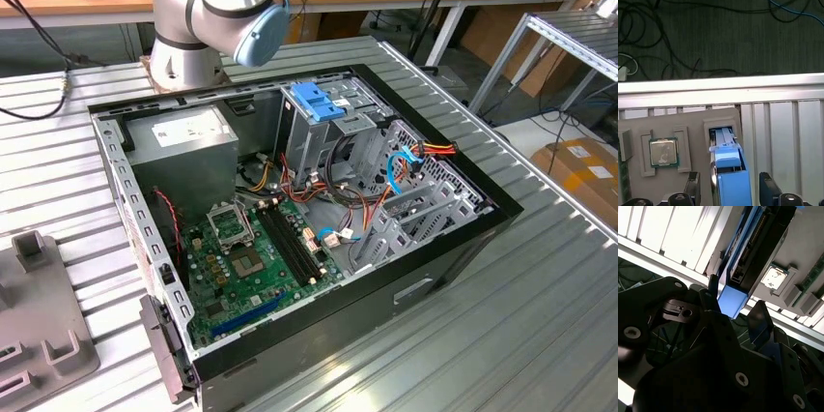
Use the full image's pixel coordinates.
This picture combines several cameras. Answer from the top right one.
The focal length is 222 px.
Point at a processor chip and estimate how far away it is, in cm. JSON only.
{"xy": [662, 152], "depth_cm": 28.5}
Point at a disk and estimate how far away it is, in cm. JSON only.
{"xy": [727, 153], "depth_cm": 15.8}
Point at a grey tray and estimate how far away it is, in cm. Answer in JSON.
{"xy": [650, 123], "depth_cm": 29.7}
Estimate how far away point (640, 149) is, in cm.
28.8
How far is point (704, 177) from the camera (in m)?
0.298
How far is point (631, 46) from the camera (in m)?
1.144
